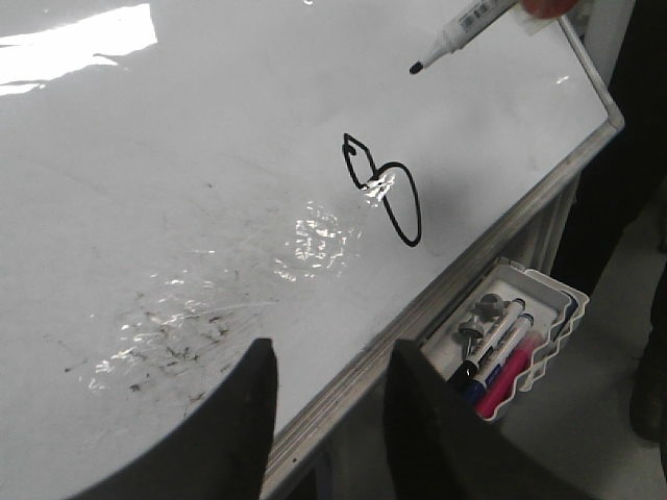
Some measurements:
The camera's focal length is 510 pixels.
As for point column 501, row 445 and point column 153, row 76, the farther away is point column 153, row 76.
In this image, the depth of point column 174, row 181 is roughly 256 millimeters.
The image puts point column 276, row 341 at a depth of 267 millimeters.
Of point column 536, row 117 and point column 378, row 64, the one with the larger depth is point column 536, row 117.
